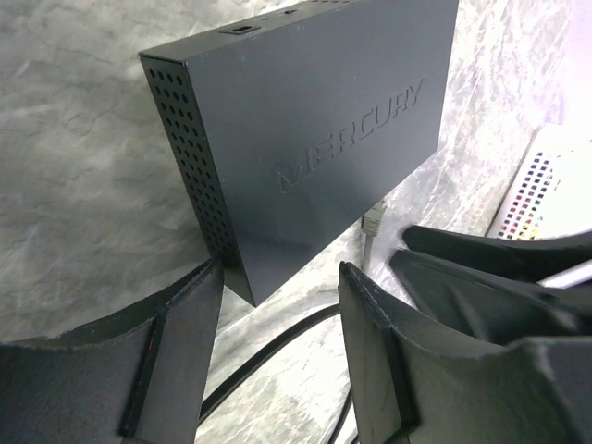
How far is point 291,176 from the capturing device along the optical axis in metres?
0.135

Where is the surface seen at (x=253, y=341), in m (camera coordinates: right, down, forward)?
(-0.023, 0.068, 0.208)

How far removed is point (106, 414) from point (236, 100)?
0.082 m

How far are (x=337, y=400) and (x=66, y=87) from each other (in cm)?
35.5

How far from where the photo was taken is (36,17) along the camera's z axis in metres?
0.085

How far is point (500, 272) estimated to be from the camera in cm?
23.0

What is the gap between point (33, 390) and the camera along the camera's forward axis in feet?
0.157

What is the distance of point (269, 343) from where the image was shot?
0.669 ft

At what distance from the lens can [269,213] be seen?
134 mm

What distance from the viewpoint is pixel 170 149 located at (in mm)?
124

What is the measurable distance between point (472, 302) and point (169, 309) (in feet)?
0.547

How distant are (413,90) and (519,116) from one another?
37.3 centimetres

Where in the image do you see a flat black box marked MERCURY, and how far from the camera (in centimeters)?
[315,129], 13.4 centimeters

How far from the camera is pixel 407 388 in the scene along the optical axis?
0.063 metres

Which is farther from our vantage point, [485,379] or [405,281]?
[405,281]

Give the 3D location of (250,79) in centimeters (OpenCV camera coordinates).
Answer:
(-1.3, -4.2, 10.5)

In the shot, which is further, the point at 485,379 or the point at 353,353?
the point at 353,353

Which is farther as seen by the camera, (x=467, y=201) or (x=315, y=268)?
(x=467, y=201)
